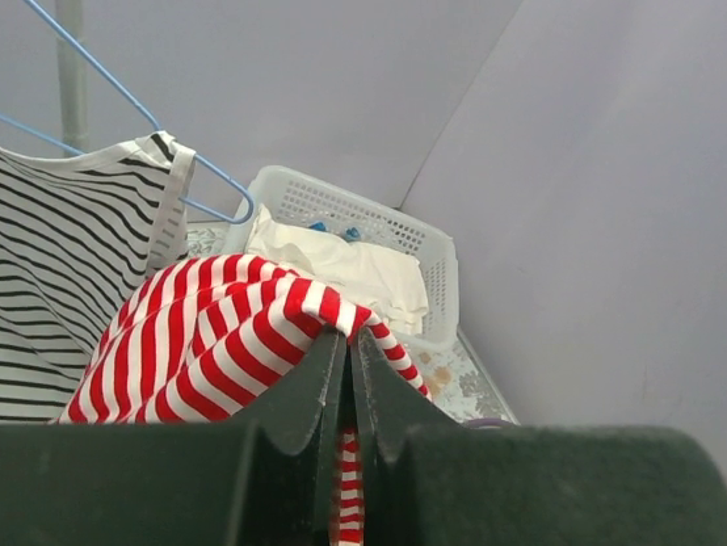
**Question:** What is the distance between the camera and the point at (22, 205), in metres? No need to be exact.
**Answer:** 0.40 m.

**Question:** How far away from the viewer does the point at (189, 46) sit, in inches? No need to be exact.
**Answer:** 25 in.

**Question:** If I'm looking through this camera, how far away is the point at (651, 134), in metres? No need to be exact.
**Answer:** 0.65 m.

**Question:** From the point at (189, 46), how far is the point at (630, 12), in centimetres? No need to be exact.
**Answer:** 56 cm.

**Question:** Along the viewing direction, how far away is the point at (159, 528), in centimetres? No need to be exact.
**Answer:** 3 cm.

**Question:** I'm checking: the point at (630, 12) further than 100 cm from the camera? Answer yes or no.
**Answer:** No.

